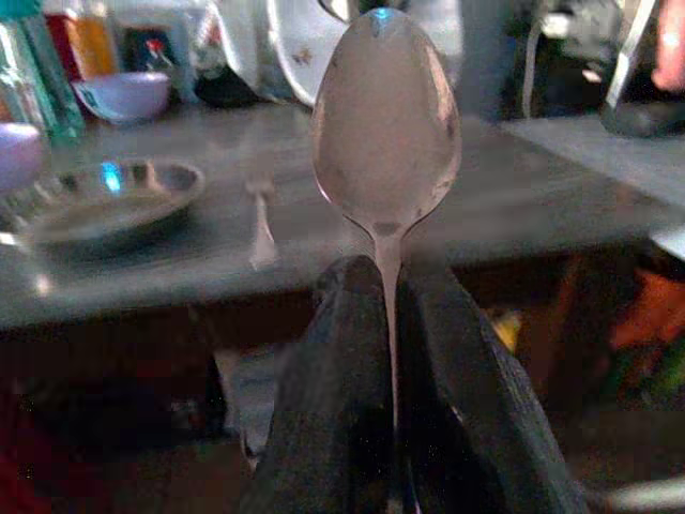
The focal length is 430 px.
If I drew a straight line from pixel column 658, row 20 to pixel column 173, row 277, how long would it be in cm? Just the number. 66.8
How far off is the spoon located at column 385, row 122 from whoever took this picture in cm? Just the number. 11.7
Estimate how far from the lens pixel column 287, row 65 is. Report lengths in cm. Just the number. 62.5
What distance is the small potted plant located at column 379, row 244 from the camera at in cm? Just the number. Not visible.
